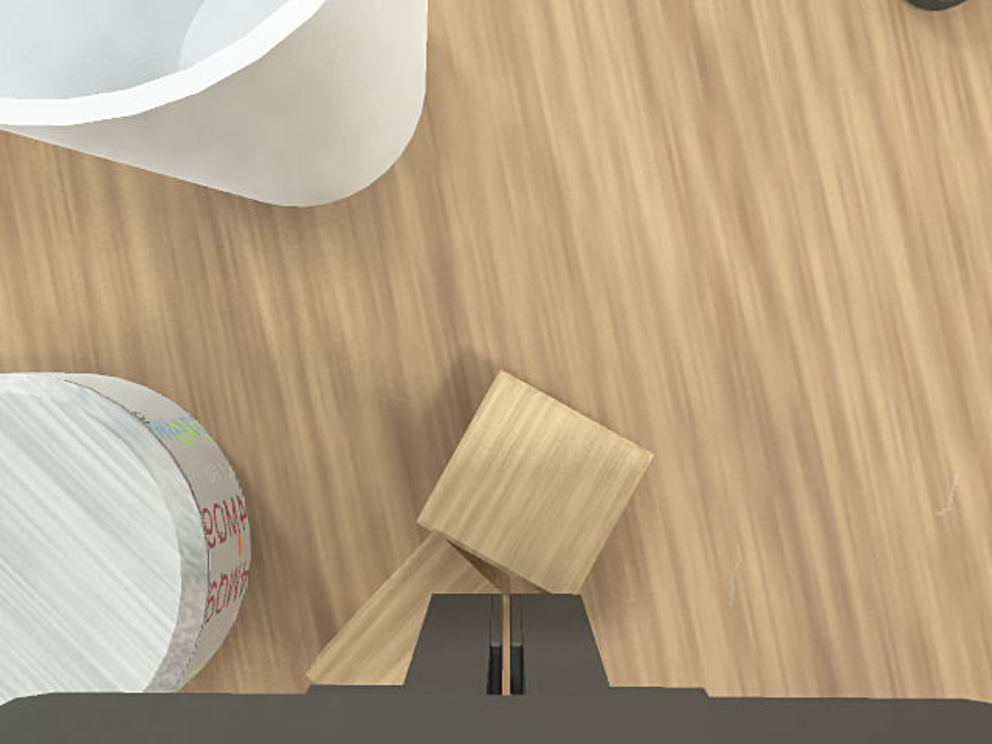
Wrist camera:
Which way is the can from the fingertips, left or right, and how far?
[A] 8.1cm left
[B] 8.1cm right
Answer: A
Is the surface at column 800, row 36 right of the gripper or left of it?
[A] right
[B] left
Answer: A
Please say distance from gripper finger tip until the cube at column 535, row 487.
[A] 1.8cm
[B] 1.0cm
[C] 0.6cm
[D] 3.0cm
Answer: D
My hand camera: how far up or down to the can from my aim?
Answer: 1.8cm up
vertical distance from gripper axis to the surface at column 310, row 192 (tool frame)?
[A] 9.2cm down
[B] 9.2cm up
Answer: B
How far in front of the tool tip does the block at column 402, row 614 sit along the tool axis, ignoring sideways offset?
Answer: 1.9cm
Vertically, in the gripper's view, how far is the surface at column 800, row 36 from the jaws' center line?
[A] 13.5cm up
[B] 13.5cm down
Answer: A
